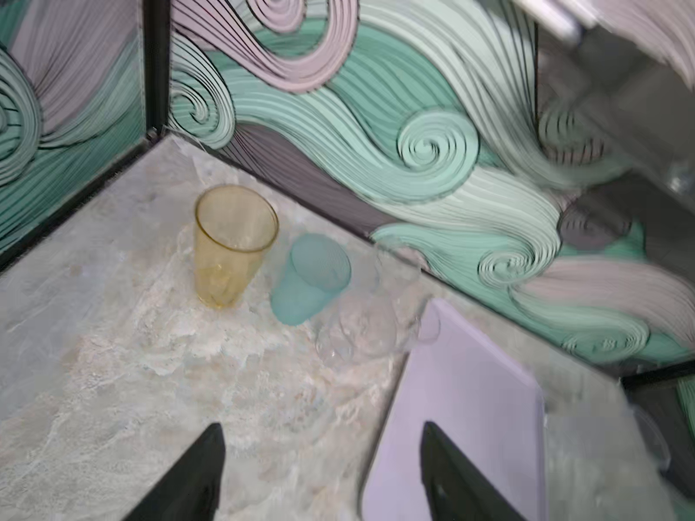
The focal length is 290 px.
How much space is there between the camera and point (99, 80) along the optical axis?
1.204ft

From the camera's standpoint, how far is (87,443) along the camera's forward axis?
243 millimetres

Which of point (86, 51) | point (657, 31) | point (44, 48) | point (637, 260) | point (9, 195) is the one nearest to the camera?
point (44, 48)

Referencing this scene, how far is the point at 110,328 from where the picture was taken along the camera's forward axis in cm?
29.9

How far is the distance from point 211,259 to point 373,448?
297mm

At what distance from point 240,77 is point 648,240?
0.740 metres

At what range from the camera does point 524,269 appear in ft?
2.116

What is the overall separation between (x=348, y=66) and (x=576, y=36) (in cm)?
27.3

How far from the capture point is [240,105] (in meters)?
0.491

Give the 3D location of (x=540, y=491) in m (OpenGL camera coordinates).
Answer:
(0.293, -0.332, -0.470)

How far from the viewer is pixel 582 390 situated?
0.674 m

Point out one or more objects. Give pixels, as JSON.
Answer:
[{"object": "teal tumbler", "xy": [309, 279]}, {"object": "amber tumbler", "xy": [232, 243]}]

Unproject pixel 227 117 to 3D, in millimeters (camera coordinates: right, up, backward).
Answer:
(-214, 236, -507)

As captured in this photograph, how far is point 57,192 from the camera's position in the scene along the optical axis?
37.0 centimetres

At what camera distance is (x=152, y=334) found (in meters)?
0.317

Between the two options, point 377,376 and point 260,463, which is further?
point 377,376

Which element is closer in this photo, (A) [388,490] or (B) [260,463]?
(B) [260,463]

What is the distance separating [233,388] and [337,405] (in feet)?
0.446
